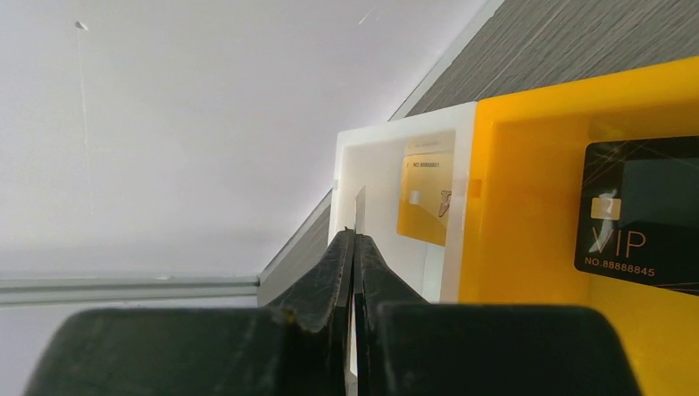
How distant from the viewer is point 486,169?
0.471ft

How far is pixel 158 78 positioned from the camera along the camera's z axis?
0.283 metres

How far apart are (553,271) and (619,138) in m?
0.059

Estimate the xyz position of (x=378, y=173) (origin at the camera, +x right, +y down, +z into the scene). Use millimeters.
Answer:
(20, -16, 257)

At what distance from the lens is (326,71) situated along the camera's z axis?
12.04 inches

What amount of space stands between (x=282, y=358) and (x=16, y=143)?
0.386m

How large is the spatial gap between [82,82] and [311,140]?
0.186m

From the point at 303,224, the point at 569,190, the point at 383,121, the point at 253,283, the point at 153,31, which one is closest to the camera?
the point at 569,190

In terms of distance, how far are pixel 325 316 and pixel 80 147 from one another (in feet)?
1.157

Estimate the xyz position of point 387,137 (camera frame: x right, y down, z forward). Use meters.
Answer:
(0.021, -0.033, 0.210)

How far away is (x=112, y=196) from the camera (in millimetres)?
405

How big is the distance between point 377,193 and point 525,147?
0.411 ft

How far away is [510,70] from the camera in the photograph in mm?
233

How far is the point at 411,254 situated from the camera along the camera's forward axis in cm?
27.0

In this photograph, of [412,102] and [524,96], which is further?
[412,102]

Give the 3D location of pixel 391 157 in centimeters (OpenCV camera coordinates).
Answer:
(2.7, -2.6, 24.8)

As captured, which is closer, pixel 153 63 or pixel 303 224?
pixel 153 63

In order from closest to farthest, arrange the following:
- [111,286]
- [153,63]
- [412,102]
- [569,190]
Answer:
[569,190]
[153,63]
[412,102]
[111,286]

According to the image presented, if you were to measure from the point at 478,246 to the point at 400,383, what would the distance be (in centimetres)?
12.1

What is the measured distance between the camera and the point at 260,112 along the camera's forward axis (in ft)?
1.096

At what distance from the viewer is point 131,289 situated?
1.978 ft

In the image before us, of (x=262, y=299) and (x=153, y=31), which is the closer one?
(x=153, y=31)

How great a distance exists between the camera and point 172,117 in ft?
1.052
